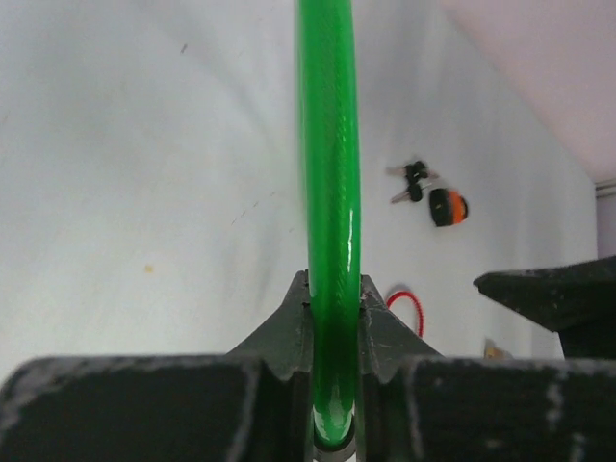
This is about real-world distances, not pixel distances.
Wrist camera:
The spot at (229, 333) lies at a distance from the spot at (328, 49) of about 11in.
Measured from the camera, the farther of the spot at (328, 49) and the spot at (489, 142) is the spot at (489, 142).
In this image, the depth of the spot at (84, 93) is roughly 11in.
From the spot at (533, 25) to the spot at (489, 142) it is 7in.
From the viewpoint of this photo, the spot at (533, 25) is 23in away.
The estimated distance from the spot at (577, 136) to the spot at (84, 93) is 32in.
